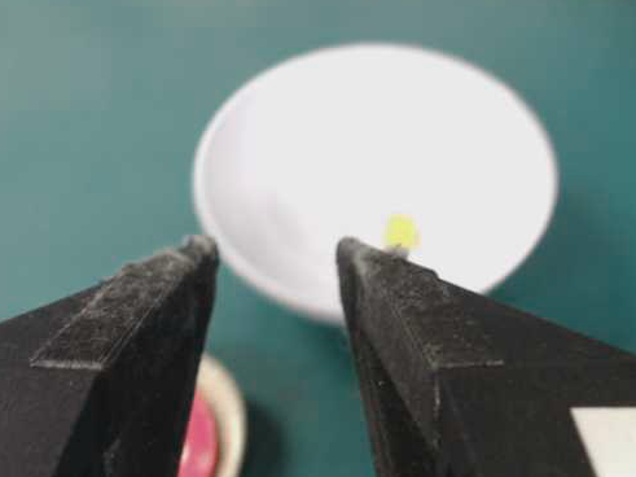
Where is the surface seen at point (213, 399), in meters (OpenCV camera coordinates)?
(-0.043, 0.067, 0.347)

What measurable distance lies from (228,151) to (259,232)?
0.132 ft

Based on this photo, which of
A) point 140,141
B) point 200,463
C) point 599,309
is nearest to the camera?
point 200,463

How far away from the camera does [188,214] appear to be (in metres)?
0.436

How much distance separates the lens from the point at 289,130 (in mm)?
416

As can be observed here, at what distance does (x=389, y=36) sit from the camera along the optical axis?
51.9 centimetres

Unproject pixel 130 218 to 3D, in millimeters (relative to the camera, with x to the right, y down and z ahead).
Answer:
(-98, -10, 436)

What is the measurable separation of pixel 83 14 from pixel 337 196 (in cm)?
24.1

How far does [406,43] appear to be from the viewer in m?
0.514

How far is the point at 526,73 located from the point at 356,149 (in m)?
0.134

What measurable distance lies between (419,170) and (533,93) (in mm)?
107

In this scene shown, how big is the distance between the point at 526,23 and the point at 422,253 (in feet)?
0.676

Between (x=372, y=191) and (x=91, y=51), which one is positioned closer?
(x=372, y=191)

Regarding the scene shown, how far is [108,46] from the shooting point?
52.3cm

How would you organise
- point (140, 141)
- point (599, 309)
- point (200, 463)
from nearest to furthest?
point (200, 463) < point (599, 309) < point (140, 141)

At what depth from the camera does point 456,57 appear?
1.659 ft

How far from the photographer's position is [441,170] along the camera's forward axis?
0.419 m

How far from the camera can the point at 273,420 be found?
1.204 ft

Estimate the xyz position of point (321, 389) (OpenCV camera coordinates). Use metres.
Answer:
(0.002, 0.067, 0.374)

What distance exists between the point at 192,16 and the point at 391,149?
18.9 centimetres

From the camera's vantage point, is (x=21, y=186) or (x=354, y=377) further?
(x=21, y=186)

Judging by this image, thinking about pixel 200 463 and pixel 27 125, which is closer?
pixel 200 463

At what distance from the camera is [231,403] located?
1.116 ft
